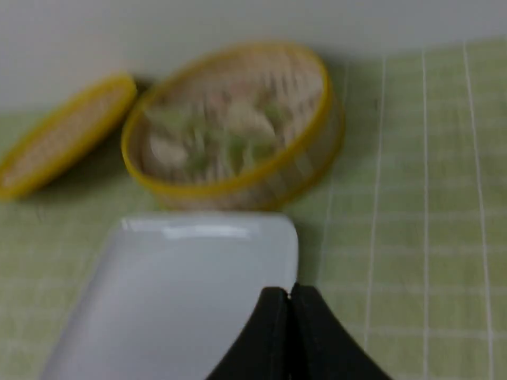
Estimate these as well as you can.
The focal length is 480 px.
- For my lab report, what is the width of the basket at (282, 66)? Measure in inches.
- About 9.5in, judging by the image.
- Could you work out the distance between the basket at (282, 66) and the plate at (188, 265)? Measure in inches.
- Roughly 11.3in.
